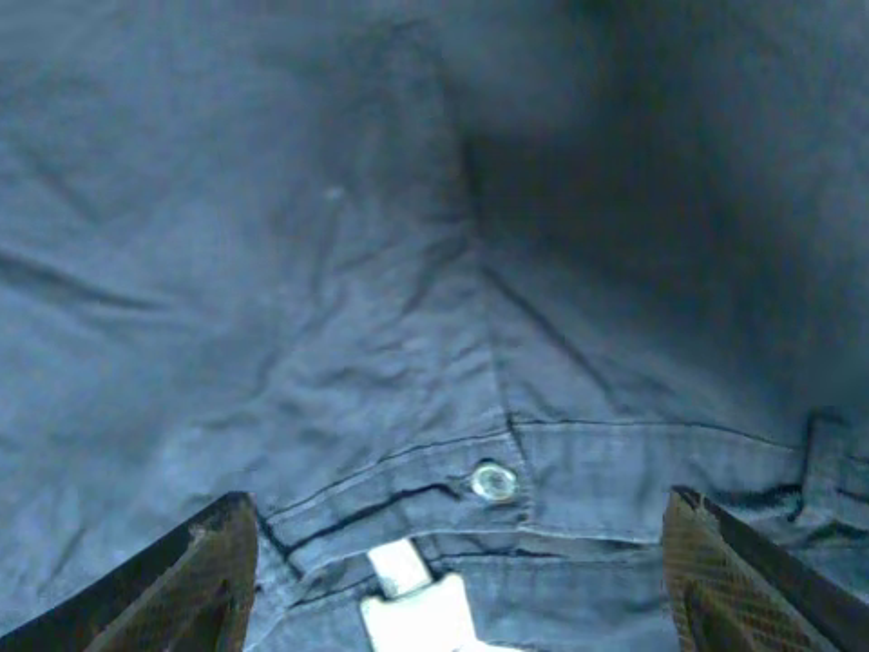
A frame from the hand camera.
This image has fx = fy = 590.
Q: Is the separation between the metal button and the tool tip below 9 inches?
A: yes
